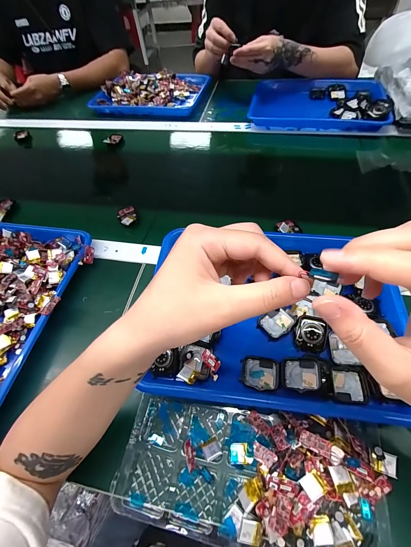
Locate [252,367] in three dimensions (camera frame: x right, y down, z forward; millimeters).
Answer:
(57, 113, 312)

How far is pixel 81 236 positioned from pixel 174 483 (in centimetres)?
37.7

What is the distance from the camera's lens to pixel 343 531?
234 millimetres

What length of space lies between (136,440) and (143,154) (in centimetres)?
73.3

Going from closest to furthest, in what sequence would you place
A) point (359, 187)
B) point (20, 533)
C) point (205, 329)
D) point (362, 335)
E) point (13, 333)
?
point (362, 335), point (205, 329), point (20, 533), point (13, 333), point (359, 187)

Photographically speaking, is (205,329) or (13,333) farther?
(13,333)

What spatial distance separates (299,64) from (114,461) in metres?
0.949

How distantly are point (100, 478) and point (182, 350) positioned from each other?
169mm

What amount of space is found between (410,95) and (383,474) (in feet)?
2.275

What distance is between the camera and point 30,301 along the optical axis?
399 millimetres

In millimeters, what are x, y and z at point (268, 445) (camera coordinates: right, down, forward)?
(68, 187, 283)

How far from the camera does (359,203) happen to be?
5.776ft

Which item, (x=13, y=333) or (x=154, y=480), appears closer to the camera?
(x=154, y=480)

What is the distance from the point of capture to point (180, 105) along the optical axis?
30.51 inches

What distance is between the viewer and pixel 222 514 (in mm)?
258

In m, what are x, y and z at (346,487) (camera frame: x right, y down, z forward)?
(0.132, 0.200, 0.244)

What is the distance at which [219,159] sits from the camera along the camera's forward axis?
2.996 feet

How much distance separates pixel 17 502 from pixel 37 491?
28 mm

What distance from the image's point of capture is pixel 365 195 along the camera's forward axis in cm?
173.5

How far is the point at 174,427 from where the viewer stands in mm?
302

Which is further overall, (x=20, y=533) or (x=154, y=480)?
(x=154, y=480)

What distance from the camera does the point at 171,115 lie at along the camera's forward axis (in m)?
0.745

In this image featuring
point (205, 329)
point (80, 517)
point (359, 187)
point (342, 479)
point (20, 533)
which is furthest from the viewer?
point (359, 187)
